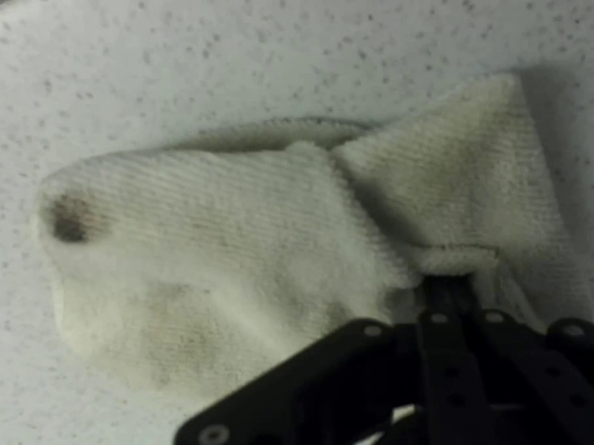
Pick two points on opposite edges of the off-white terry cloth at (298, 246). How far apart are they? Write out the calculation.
Actual size ≈ 17.9 cm
Opposite edges: (54, 299), (552, 192)
Size in the image = √((552 - 54)² + (299 - 192)²) = 509 px
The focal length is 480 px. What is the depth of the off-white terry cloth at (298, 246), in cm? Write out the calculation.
Distance from the camera = focal length × actual size / size in the image = 480 × 17.9 / 509 = 16.9 cm
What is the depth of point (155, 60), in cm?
14.9
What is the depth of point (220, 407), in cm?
9.4
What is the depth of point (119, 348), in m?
0.183
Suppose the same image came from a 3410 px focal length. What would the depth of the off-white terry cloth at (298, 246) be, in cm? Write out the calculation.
Distance from the camera = focal length × actual size / size in the image = 3410 × 17.9 / 509 = 119.9 cm
